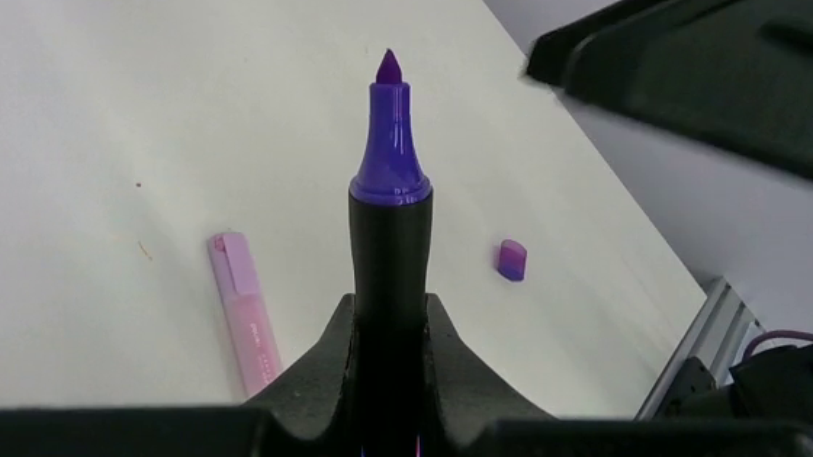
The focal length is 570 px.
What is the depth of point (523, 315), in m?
0.484
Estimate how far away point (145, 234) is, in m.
0.331
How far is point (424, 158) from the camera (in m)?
0.514
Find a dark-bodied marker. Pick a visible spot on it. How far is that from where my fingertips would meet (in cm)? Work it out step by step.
Where the fingertips would meet: at (390, 307), depth ≈ 14.9 cm
Dark-bodied marker: at (391, 189), depth ≈ 10.6 cm
Ahead = object depth - fingertip depth = 10.6 - 14.9 = -4.3 cm
Right of the fingertips ≈ 0.1 cm
Down from the fingertips ≈ -2.7 cm
Total distance = √(ahead² + right² + down²) = √((-4.3)² + 0.1² + (-2.7)²) = 5.1 cm
